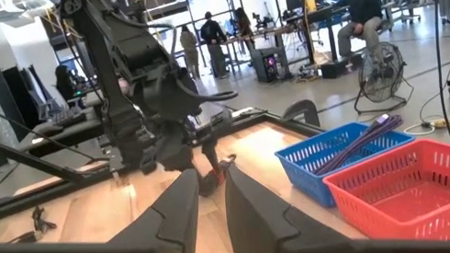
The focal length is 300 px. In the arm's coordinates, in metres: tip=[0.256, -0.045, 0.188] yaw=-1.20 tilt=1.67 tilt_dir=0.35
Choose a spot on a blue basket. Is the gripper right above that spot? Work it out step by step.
Blue basket: at (303, 156)
Where the gripper would land: below the picture
Offset right in the picture ≈ 0.139 m
Offset up in the picture ≈ 0.347 m
Picture right, in the arm's axes = (cos(yaw), sin(yaw)) = (cos(-1.20), sin(-1.20)) = (0.362, -0.932)
Picture up, in the arm's axes = (-sin(yaw), cos(yaw)) = (0.932, 0.362)
Move = offset right × picture right + offset up × picture up = 0.139 × (0.362, -0.932) + 0.347 × (0.932, 0.362) = (0.374, -0.004) m
New position = tip + move = (0.256, -0.045) + (0.374, -0.004) = (0.630, -0.049) m
Length of the move = √(0.374² + (-0.004)²) = 0.374 m
Lined up (within 0.02 m)? 0.374 ≥ 0.02, so no
